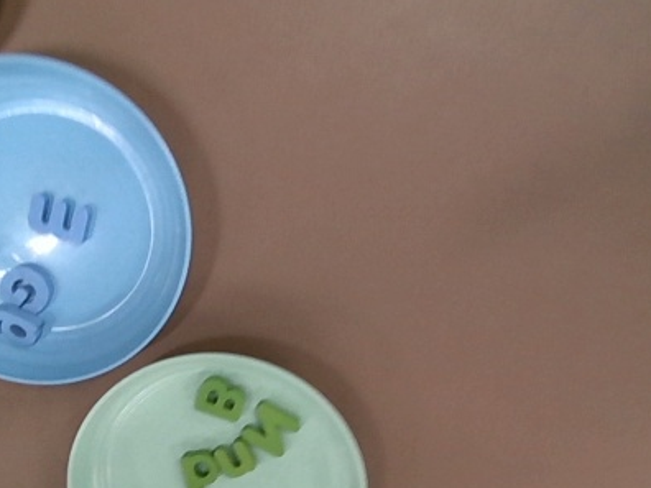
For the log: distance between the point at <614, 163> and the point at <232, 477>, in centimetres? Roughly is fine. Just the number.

32

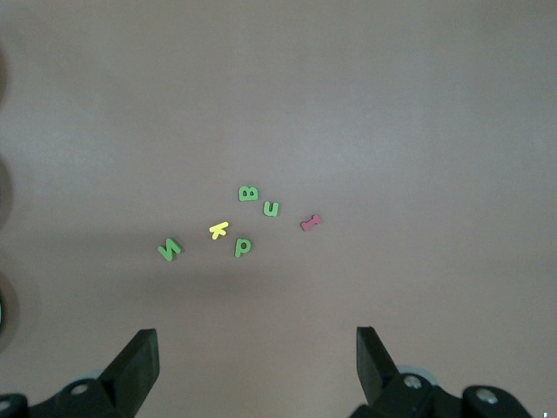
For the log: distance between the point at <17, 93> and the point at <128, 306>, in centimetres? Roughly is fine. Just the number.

41

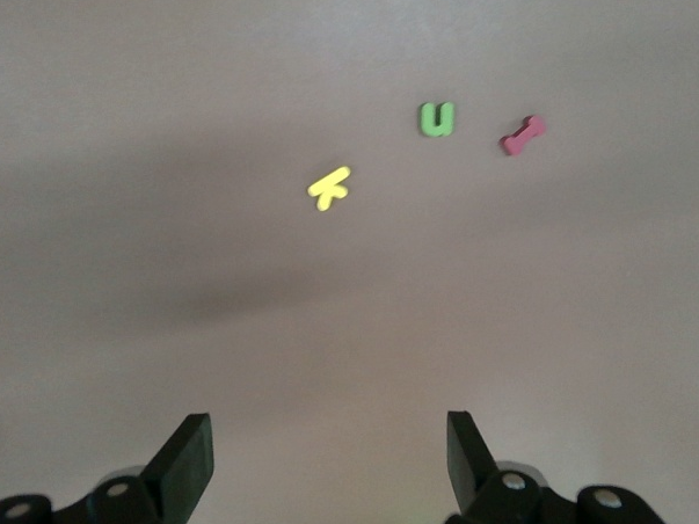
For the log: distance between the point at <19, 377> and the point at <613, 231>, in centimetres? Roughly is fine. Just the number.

53

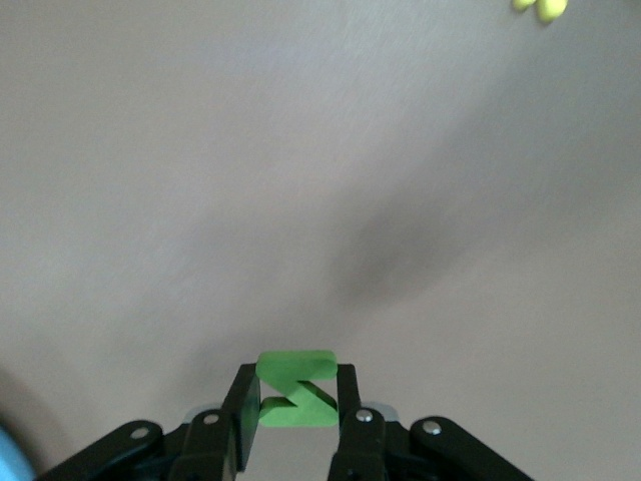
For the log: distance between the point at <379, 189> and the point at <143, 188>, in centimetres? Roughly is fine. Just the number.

12

